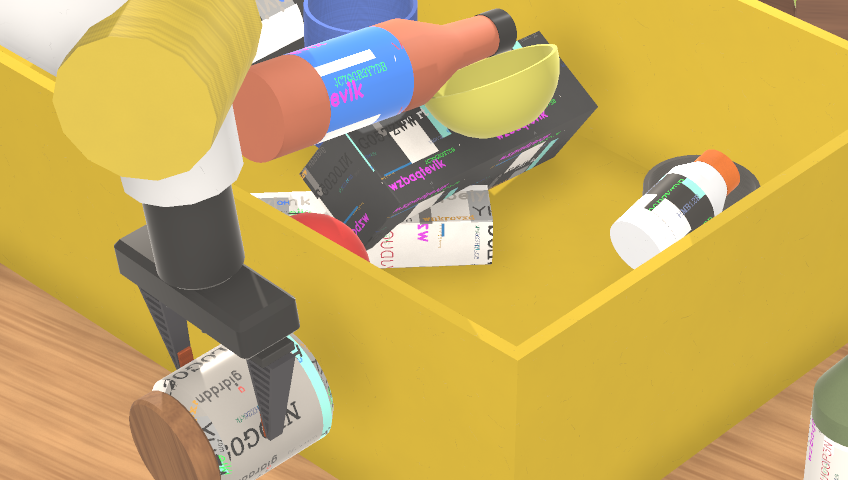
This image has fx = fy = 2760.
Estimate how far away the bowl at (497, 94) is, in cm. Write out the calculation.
Physical span ≈ 8.6 cm
Endpoints: (433, 116), (558, 75)
Span in pixels = √((558 - 433)² + (116 - 75)²) = 132 px
Distance from the camera = focal length · physical span / span in pixels = 2760 · 8.6 / 132 = 179.8 cm
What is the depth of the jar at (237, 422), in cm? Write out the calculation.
Physical span ≈ 7.7 cm
Endpoints: (198, 357), (266, 472)
Span in pixels = √((266 - 198)² + (472 - 357)²) = 134 px
Distance from the camera = focal length · physical span / span in pixels = 2760 · 7.7 / 134 = 158.6 cm
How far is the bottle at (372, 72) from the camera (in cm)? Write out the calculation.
Physical span ≈ 5.9 cm
Endpoints: (358, 30), (388, 117)
Span in pixels = √((388 - 358)² + (117 - 30)²) = 92 px
Distance from the camera = focal length · physical span / span in pixels = 2760 · 5.9 / 92 = 177.0 cm
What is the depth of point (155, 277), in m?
1.543
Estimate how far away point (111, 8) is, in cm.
142.4
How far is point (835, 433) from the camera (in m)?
1.592
